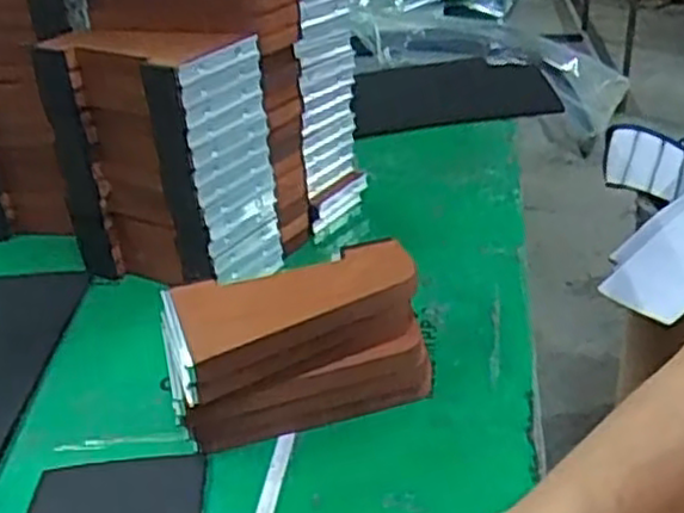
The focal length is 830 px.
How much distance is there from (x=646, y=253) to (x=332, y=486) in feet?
2.252

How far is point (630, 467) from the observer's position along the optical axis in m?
0.293

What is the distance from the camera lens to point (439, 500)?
0.471 meters

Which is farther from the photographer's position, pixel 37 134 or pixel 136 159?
pixel 37 134

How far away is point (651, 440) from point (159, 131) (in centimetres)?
38.7

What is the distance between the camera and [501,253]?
0.707m

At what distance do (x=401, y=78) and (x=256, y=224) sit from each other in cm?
49.4

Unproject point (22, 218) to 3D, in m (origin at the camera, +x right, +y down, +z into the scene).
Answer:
(-0.299, -0.035, 0.786)

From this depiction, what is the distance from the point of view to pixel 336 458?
50.4 centimetres

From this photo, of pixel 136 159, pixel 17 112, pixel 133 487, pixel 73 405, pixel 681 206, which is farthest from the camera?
pixel 681 206

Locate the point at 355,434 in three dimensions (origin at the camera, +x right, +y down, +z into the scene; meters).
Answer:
(0.008, 0.113, 0.527)

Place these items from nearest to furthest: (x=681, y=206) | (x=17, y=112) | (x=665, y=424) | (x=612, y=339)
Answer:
(x=665, y=424)
(x=17, y=112)
(x=681, y=206)
(x=612, y=339)

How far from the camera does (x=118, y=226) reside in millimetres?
683

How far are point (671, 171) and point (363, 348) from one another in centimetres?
82.3

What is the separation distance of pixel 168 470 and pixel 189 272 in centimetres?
18.8

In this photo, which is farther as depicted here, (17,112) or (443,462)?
(17,112)

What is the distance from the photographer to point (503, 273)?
0.673 meters

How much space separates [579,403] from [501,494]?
3.645 ft

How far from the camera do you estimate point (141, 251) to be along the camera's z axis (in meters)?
0.693

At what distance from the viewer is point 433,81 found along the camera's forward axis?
1079 millimetres

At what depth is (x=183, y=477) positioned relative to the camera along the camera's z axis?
495 mm

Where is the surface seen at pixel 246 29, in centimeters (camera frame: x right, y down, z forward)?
(-7.0, -16.7, 61.5)
